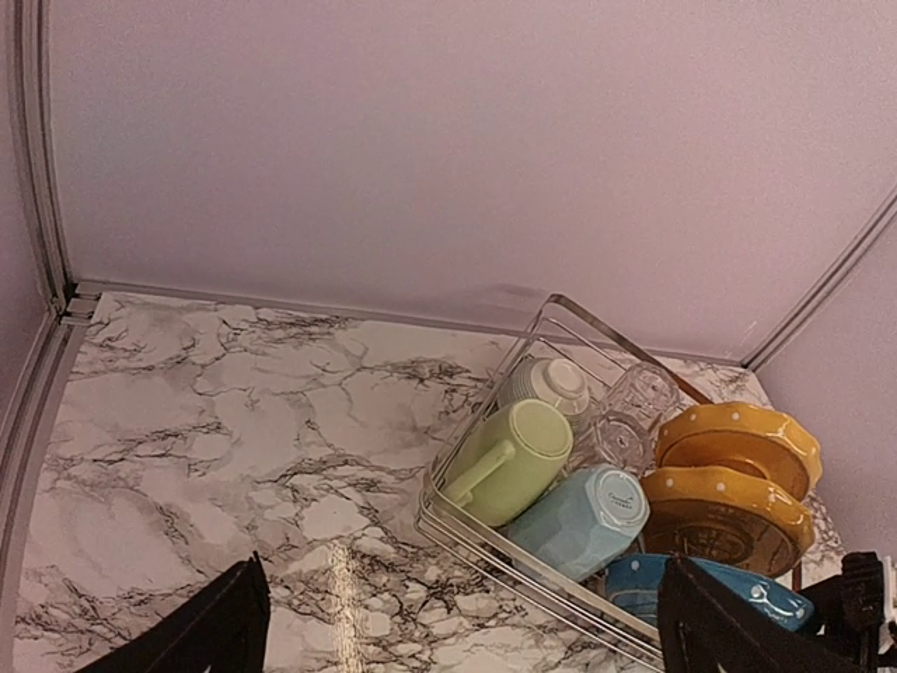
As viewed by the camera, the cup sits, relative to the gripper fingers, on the right.
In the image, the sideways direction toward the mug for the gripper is right.
